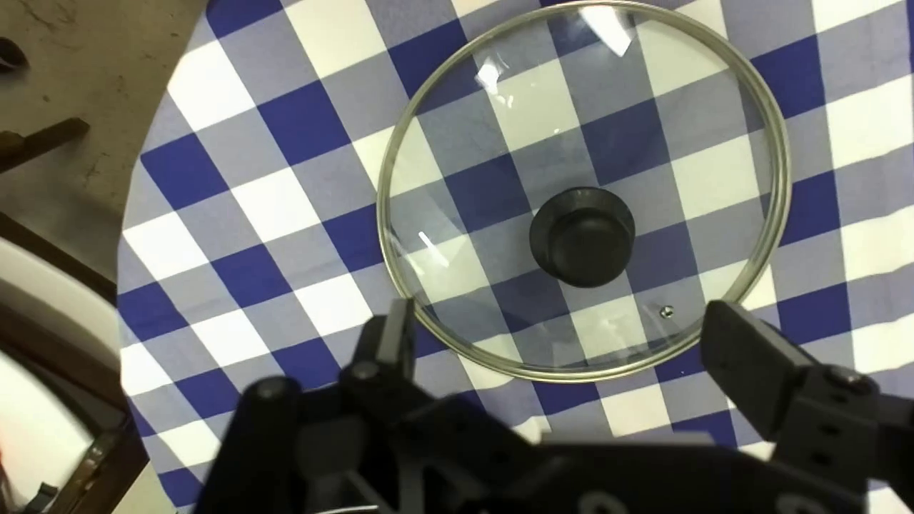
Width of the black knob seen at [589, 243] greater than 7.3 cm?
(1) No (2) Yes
(1)
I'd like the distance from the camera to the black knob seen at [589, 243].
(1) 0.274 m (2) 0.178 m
(1)
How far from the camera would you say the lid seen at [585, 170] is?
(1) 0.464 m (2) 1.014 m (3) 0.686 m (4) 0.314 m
(4)
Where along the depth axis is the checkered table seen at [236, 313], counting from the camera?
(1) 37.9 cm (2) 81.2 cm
(1)
